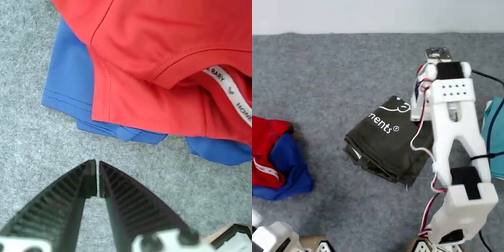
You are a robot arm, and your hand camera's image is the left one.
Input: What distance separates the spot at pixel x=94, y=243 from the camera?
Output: 26.8 cm
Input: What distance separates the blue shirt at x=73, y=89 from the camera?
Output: 21.8 cm
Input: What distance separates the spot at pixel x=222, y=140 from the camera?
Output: 19.4 cm
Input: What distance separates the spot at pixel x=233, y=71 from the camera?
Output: 15.1 cm
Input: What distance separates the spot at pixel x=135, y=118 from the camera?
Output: 20.1 cm
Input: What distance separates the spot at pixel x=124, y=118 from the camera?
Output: 20.5 cm
